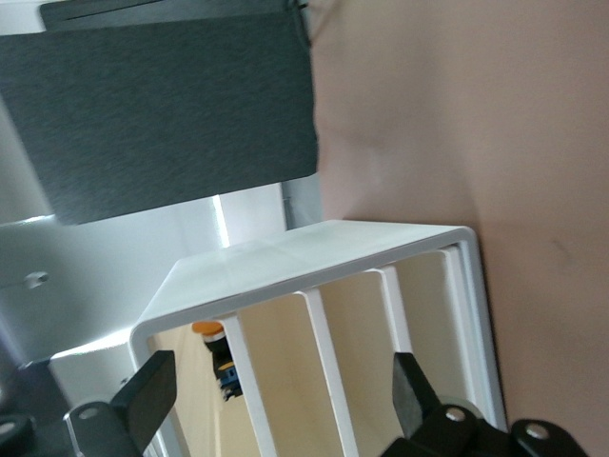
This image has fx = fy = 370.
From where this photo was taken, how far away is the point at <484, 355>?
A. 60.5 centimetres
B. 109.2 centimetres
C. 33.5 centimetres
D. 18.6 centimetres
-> C. 33.5 centimetres
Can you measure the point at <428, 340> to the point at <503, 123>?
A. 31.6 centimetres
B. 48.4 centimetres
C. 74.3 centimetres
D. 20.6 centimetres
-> D. 20.6 centimetres
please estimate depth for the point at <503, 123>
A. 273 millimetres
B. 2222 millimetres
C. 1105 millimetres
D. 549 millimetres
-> A. 273 millimetres
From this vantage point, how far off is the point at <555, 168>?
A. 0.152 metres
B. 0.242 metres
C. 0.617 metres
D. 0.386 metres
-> B. 0.242 metres
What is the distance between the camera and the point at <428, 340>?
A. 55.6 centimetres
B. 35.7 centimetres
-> B. 35.7 centimetres
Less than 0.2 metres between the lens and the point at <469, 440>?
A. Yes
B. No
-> A. Yes
